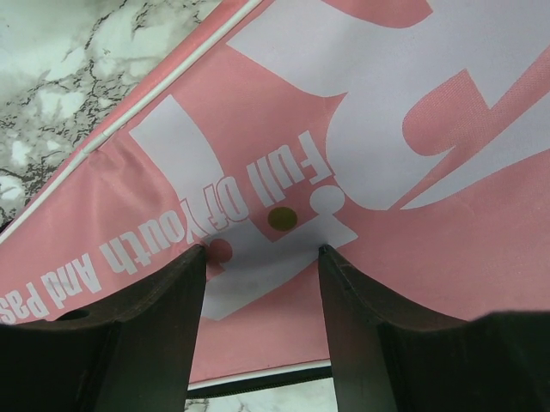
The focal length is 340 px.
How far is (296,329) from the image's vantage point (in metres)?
0.164

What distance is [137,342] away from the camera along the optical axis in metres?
0.074

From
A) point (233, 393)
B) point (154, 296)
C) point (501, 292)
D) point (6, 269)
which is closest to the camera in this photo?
point (154, 296)

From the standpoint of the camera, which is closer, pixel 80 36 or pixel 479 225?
pixel 479 225

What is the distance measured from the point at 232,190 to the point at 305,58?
0.192 ft

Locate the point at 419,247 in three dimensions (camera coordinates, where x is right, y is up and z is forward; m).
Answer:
(0.060, -0.016, 0.141)

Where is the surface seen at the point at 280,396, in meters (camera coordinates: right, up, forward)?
(0.002, -0.111, 0.198)

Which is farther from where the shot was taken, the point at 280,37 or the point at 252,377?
the point at 252,377

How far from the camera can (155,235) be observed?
0.151 metres

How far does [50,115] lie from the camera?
17.1 centimetres

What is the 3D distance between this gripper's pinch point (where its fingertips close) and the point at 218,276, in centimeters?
2.5

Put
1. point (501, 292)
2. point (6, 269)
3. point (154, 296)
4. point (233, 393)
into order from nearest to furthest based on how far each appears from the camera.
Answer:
point (154, 296) → point (501, 292) → point (6, 269) → point (233, 393)

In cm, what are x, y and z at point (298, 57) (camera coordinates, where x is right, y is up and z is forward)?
(0.8, 5.7, 12.5)

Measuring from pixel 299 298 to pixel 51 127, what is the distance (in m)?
0.154

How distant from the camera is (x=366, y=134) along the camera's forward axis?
130mm

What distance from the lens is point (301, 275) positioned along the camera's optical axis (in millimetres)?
152

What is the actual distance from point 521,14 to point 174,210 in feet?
0.488

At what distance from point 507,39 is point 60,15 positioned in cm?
18.6

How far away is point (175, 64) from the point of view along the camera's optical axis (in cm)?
13.3

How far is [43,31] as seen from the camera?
6.21 inches

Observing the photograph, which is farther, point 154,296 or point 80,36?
point 80,36

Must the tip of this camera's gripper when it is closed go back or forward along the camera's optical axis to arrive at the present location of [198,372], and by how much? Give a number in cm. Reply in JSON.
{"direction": "forward", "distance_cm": 3.1}

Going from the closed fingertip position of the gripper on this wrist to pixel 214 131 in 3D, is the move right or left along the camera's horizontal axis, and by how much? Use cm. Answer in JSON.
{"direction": "left", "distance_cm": 1.9}

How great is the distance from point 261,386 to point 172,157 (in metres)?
0.132

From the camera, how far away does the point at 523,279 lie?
13.8 cm

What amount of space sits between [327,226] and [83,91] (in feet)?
0.441

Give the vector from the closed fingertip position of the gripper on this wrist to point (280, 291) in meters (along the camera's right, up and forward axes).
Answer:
(0.008, -0.019, 0.007)
